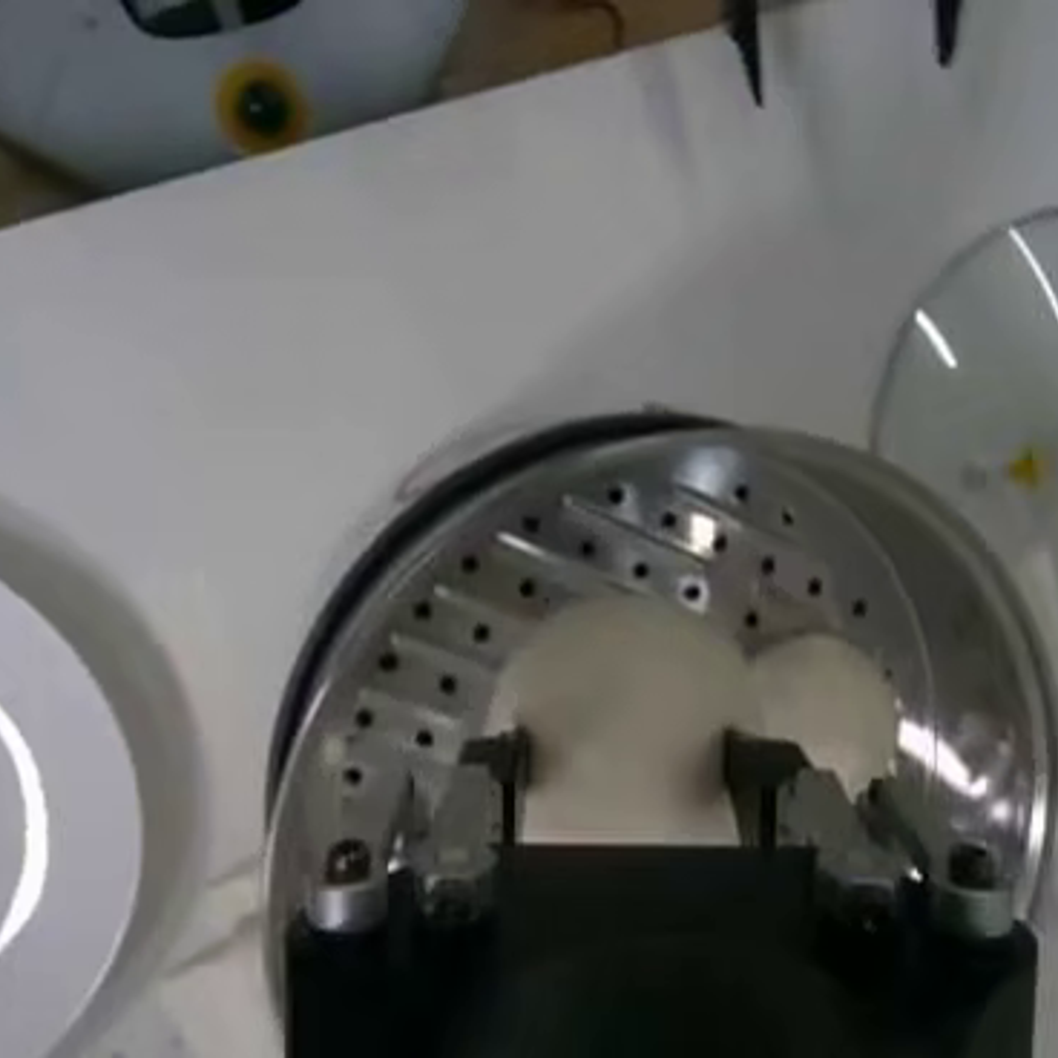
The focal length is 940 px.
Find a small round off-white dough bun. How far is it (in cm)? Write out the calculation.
Position in the image: (823, 688)
Edge pixels: (759, 654), (895, 750)
Size in pixels = √((895 − 759)² + (750 − 654)²) = 166 px
True size ≈ 7.3 cm
Depth = focal length × true size ÷ size in pixels = 940 × 7.3 ÷ 166 = 41.3 cm
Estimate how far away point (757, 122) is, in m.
0.52
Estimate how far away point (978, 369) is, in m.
0.58
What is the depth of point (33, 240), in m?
0.43
